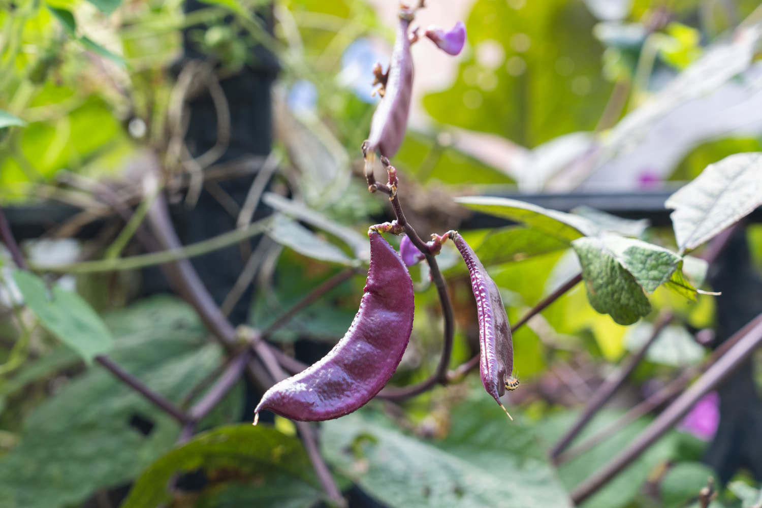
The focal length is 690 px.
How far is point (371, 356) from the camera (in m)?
0.212
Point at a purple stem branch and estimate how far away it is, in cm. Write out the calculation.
Position in the image: (440, 291)
Opposite edges: (385, 157), (433, 385)
Span in the image = √((433 - 385)² + (385 - 157)²) = 233 px
Physical span ≈ 9.1 cm
Depth = focal length × physical span / span in the image = 690 × 9.1 / 233 = 26.9 cm
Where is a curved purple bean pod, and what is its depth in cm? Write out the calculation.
Position in the image: (354, 349)
Opposite edges: (303, 420), (408, 273)
Span in the image = √((408 - 303)² + (420 - 273)²) = 181 px
Physical span ≈ 5.6 cm
Depth = focal length × physical span / span in the image = 690 × 5.6 / 181 = 21.3 cm
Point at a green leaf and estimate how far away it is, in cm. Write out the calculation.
Position in the image: (533, 217)
Opposite edges: (458, 197), (597, 232)
Span in the image = √((597 - 458)² + (232 - 197)²) = 143 px
Physical span ≈ 6.0 cm
Depth = focal length × physical span / span in the image = 690 × 6.0 / 143 = 29.0 cm
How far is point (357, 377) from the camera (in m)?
0.210
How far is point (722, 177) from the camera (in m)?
0.284
